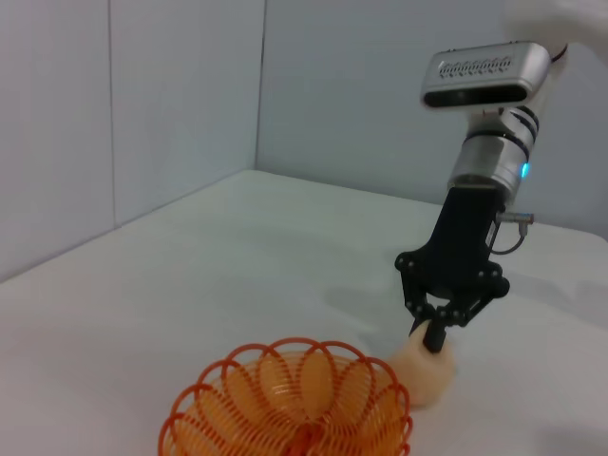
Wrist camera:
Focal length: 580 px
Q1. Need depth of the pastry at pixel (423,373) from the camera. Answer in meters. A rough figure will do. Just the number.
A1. 0.40

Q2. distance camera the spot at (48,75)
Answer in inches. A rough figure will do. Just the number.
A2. 20

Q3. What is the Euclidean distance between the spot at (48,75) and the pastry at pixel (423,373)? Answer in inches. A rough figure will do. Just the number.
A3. 16

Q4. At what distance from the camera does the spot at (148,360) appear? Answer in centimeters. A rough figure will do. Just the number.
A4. 43

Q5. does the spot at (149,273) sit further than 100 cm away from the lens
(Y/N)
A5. N

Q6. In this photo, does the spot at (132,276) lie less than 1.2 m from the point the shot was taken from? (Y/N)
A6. Y

